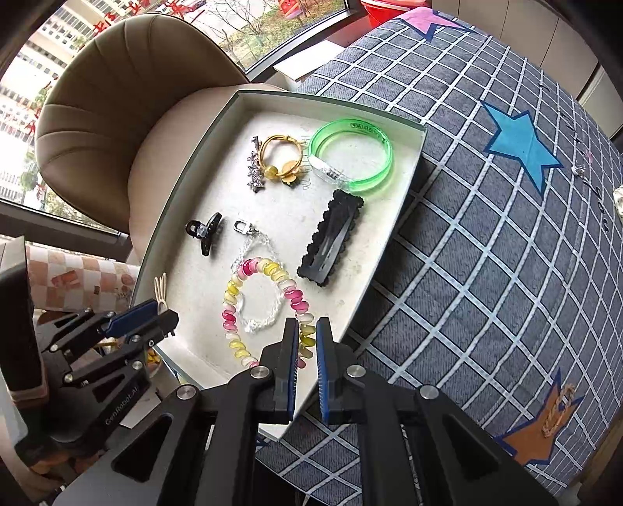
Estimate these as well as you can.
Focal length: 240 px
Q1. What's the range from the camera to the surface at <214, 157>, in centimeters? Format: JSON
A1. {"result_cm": 24.2}

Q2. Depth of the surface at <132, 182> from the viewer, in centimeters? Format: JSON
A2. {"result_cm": 49.5}

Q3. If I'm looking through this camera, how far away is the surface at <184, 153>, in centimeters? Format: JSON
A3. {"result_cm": 43.8}

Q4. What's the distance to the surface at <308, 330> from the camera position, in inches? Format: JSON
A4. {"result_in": 5.2}

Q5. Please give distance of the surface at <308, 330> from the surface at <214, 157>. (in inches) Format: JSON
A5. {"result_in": 8.7}

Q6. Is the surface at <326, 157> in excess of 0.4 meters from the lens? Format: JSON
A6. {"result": false}

